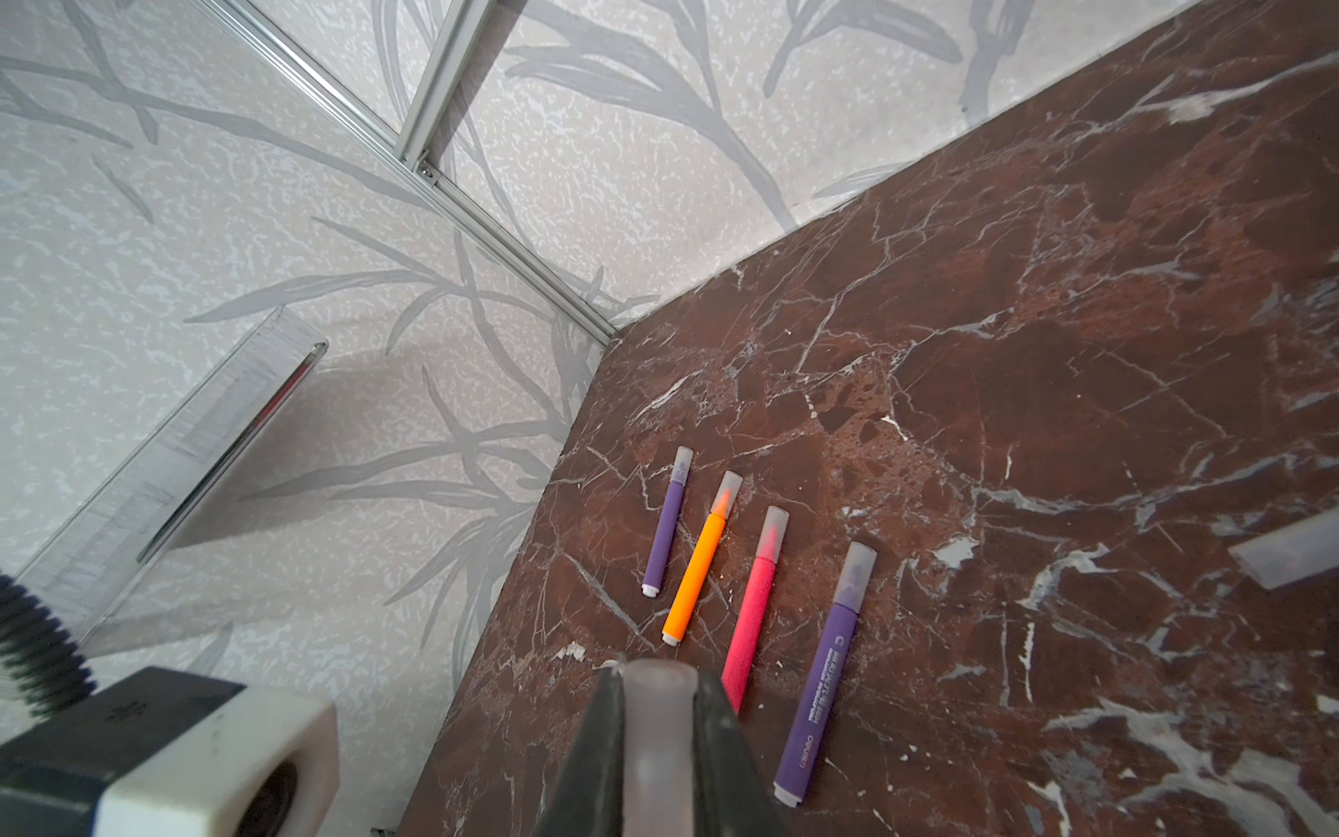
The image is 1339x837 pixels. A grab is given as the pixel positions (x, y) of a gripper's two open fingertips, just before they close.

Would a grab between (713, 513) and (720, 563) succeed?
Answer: No

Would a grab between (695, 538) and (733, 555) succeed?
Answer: Yes

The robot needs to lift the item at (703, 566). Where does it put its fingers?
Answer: [[688, 552], [727, 574]]

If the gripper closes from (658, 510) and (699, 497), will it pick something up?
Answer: Yes

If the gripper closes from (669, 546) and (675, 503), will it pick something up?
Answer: No

